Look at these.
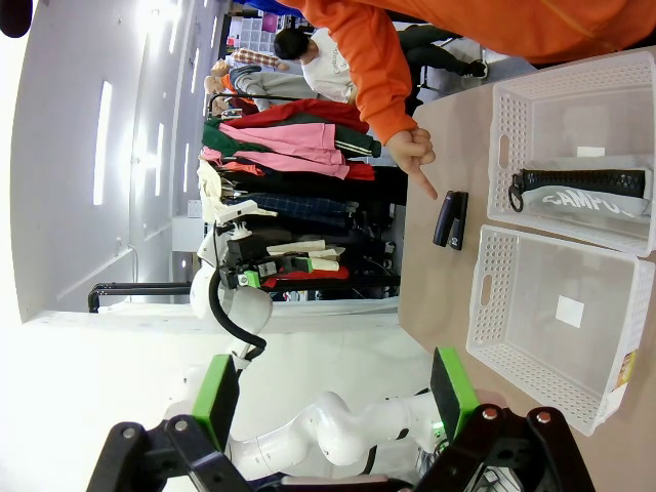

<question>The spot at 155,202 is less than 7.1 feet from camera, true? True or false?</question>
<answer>false</answer>
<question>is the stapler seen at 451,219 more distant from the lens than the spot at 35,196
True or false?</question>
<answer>false</answer>
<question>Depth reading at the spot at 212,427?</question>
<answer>0.3 feet, roughly.</answer>
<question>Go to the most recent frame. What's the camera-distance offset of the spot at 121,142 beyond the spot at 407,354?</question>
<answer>Something like 3.8 feet.</answer>
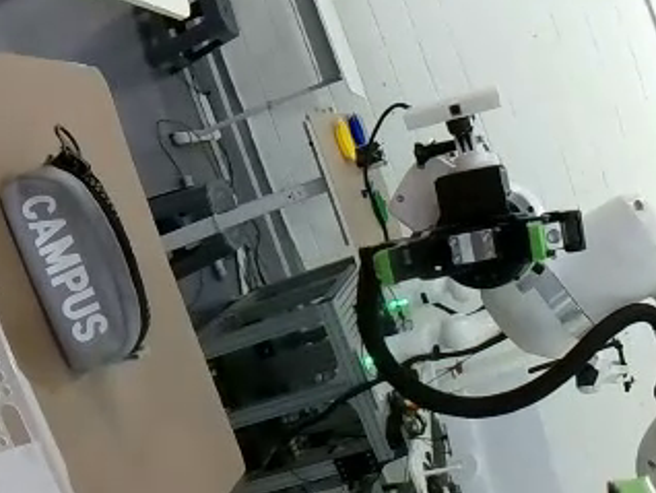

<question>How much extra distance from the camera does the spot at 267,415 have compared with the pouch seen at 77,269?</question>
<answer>The spot at 267,415 is farther by 6.4 feet.</answer>
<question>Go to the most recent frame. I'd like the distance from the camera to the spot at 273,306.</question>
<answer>9.3 feet, roughly.</answer>
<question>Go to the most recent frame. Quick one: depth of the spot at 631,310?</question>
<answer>2.0 feet or so.</answer>
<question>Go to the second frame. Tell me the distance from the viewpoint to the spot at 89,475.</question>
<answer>Approximately 2.2 feet.</answer>
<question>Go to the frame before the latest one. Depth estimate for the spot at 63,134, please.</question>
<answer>Maybe 6.9 feet.</answer>
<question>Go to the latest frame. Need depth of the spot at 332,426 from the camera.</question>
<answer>I'd say 9.2 feet.</answer>
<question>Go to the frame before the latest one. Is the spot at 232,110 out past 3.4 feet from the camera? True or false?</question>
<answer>true</answer>
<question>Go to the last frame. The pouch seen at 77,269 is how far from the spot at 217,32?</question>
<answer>It comes to 9.8 feet.</answer>
